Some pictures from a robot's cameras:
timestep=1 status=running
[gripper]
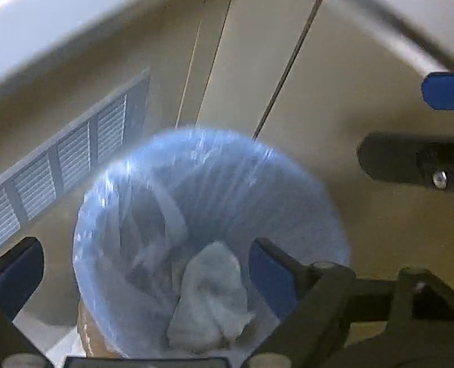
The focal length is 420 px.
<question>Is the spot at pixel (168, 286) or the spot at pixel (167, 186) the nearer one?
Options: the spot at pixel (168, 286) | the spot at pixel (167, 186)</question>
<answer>the spot at pixel (167, 186)</answer>
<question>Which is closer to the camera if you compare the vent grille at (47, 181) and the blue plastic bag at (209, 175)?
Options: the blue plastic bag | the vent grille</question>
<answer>the vent grille</answer>
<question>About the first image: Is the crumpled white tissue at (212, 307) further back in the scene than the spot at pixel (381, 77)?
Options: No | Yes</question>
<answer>Yes</answer>
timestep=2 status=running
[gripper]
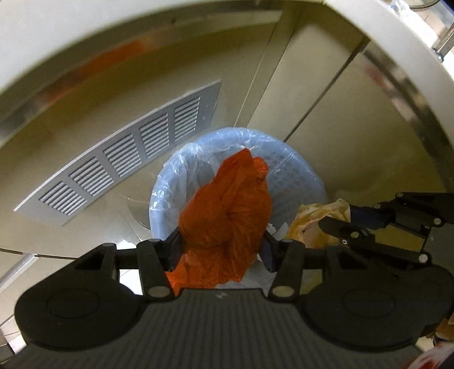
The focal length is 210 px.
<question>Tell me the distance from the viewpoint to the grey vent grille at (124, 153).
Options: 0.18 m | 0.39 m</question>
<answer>0.18 m</answer>
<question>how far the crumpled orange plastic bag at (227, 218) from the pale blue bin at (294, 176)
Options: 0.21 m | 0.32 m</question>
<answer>0.21 m</answer>
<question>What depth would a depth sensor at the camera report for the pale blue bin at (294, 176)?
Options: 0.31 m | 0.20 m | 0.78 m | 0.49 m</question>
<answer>0.31 m</answer>
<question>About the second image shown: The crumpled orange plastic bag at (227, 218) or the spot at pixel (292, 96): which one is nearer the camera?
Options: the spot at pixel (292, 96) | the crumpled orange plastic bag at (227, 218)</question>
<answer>the crumpled orange plastic bag at (227, 218)</answer>
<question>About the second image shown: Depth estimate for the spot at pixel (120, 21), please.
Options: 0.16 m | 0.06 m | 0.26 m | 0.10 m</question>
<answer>0.06 m</answer>
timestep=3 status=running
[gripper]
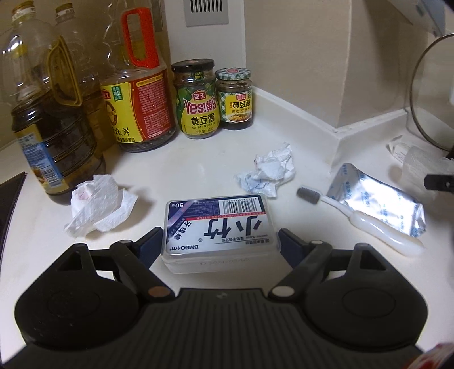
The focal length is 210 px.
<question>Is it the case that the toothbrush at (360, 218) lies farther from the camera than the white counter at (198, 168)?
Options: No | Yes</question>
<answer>No</answer>
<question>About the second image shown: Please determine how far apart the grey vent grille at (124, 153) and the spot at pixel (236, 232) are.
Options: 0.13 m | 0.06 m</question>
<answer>0.13 m</answer>
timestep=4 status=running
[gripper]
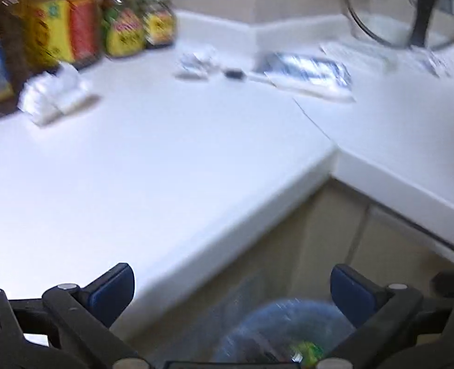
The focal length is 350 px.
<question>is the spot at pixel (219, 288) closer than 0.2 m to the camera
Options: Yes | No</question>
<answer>No</answer>
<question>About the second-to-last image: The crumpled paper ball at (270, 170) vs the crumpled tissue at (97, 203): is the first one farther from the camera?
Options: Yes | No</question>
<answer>Yes</answer>
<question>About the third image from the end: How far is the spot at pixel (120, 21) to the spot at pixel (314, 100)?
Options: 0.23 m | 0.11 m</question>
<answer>0.23 m</answer>
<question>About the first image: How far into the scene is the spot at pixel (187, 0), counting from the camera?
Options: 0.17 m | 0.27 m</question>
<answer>0.27 m</answer>
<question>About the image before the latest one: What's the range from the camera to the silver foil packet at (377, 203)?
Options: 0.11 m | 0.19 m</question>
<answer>0.19 m</answer>
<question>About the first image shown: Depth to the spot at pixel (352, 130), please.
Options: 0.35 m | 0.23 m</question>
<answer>0.35 m</answer>
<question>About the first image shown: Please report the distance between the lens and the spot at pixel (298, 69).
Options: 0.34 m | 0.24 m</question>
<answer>0.34 m</answer>
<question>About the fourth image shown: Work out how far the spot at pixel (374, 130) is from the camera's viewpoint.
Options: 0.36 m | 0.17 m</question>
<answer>0.36 m</answer>
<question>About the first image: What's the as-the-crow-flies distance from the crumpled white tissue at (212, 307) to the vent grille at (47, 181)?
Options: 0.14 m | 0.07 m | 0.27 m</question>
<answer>0.27 m</answer>
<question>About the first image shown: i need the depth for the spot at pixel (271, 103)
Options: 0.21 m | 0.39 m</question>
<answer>0.39 m</answer>
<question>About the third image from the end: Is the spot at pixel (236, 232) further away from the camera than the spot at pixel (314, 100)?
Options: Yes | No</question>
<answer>No</answer>
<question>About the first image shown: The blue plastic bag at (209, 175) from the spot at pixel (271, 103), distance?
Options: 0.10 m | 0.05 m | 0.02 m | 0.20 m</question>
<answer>0.10 m</answer>
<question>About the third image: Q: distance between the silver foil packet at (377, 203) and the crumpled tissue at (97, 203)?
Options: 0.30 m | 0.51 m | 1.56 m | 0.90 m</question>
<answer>0.30 m</answer>
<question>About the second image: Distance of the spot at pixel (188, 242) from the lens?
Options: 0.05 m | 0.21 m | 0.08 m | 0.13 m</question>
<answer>0.13 m</answer>
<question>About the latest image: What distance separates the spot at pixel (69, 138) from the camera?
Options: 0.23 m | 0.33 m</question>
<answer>0.33 m</answer>
